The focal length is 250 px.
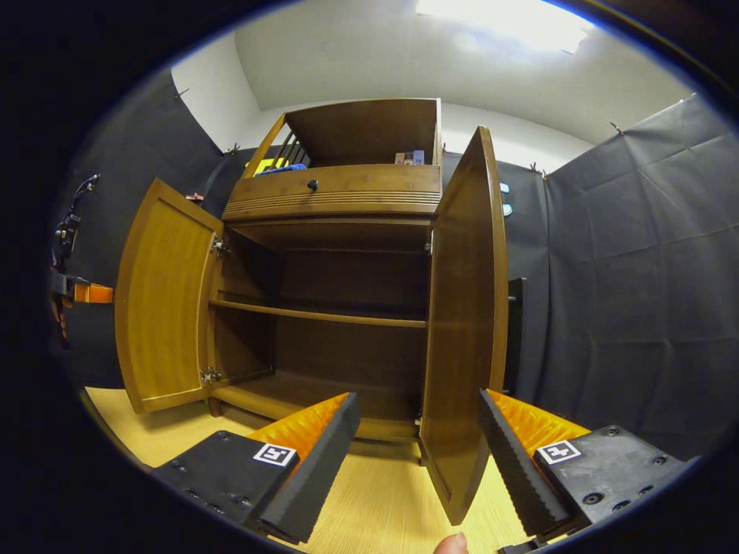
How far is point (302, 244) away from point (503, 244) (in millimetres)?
659

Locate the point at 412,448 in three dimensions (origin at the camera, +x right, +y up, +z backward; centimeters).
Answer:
(8.0, -47.7, -46.2)

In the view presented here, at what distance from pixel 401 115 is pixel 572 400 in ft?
4.76

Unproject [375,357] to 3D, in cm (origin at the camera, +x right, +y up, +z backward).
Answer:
(1.2, -30.0, -77.3)

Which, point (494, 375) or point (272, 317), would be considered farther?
point (272, 317)

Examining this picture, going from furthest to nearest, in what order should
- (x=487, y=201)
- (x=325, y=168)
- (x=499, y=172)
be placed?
(x=499, y=172) > (x=325, y=168) > (x=487, y=201)

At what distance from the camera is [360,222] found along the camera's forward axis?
0.51m

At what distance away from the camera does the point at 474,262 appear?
20.4 centimetres

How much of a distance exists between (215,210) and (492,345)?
4.610 feet

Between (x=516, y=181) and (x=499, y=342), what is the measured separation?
1.41m

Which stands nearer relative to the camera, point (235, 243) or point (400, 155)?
point (235, 243)

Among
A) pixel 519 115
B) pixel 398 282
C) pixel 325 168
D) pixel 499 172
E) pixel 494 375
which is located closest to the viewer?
pixel 494 375

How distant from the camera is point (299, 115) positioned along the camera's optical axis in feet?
2.51

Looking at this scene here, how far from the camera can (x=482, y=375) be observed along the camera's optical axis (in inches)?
6.13

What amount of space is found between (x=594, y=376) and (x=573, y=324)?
0.943 feet

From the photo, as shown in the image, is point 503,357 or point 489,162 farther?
point 489,162

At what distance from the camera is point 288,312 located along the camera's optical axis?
1.600 feet

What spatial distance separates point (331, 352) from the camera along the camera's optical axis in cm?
79.3

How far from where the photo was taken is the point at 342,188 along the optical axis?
1.737 ft

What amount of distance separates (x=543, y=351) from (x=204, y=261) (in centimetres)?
134.6

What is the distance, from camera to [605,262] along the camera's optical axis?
0.63m

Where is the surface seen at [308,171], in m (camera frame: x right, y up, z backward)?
(-0.168, 0.305, -0.570)

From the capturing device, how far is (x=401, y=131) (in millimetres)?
813
